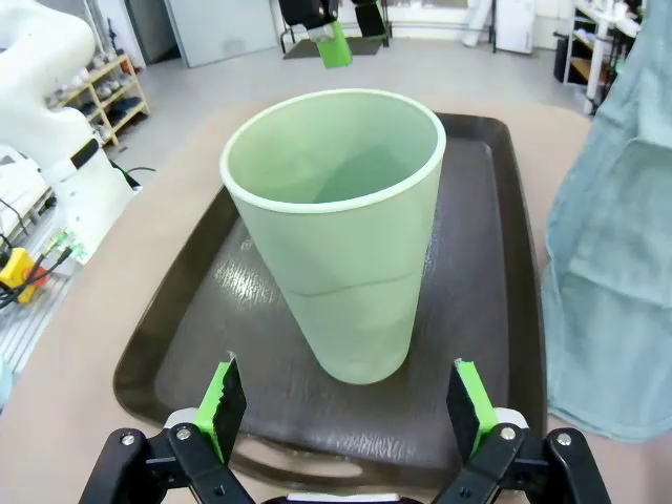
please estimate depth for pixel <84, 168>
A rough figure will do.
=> 0.48 meters.
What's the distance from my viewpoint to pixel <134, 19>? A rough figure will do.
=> 3.54 meters.
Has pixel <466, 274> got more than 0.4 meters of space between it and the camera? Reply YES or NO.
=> NO.
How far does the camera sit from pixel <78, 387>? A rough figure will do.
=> 0.26 meters.
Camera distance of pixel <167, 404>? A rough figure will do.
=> 0.24 meters.
